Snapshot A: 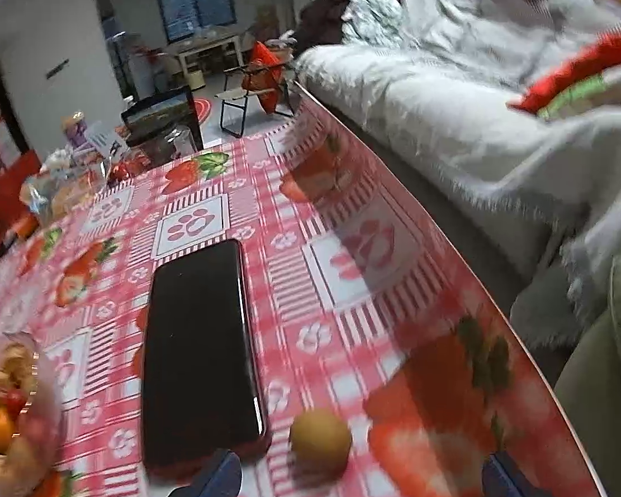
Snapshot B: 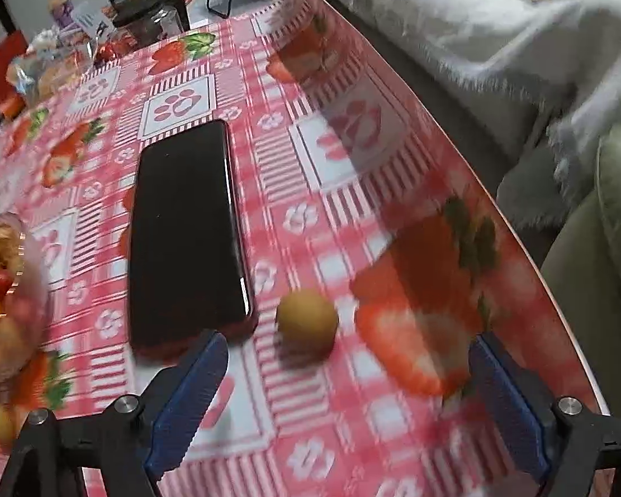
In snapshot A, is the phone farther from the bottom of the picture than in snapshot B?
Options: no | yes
no
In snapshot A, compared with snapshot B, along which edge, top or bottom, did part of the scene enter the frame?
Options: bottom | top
top
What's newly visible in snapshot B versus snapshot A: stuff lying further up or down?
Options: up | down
down
